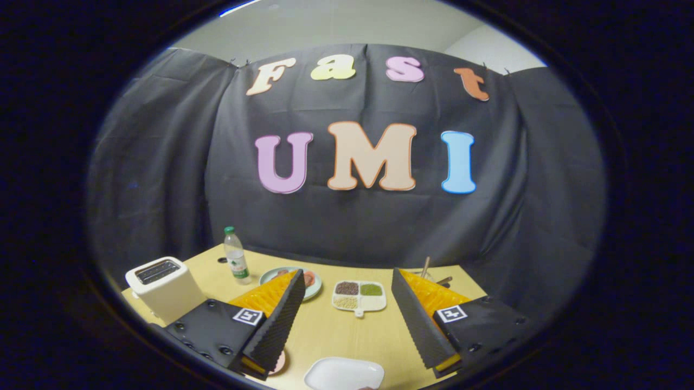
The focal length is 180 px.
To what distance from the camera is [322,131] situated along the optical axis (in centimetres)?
62.0

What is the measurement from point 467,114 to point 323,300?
3.021 feet

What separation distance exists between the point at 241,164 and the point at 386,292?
87.1 centimetres

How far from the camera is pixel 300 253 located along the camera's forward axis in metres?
0.78

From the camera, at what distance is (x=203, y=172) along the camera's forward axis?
2.390ft

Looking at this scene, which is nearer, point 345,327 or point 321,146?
point 345,327

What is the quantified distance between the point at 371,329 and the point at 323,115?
0.82 meters

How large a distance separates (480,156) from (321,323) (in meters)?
0.83

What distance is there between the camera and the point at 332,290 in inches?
20.35

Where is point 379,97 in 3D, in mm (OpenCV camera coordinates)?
(102, -450, 555)

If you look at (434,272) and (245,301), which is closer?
(245,301)

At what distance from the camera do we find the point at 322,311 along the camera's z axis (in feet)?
1.34

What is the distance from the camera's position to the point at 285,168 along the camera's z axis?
0.69 m

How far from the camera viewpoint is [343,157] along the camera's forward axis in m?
0.63

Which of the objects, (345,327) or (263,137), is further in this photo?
(263,137)

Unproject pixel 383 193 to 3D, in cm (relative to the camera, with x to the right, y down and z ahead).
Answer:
(11.5, -3.7, 63.9)

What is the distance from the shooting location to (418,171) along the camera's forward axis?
1.965 ft

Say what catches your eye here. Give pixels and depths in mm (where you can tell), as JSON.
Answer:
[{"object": "white divided dish", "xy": [359, 297], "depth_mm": 466}, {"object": "white toaster", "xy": [162, 284]}, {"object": "pale green plate", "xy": [312, 279], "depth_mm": 547}, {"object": "pink plate", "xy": [279, 364]}, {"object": "water bottle", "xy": [236, 262]}, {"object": "wooden table", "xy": [331, 330], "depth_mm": 331}]
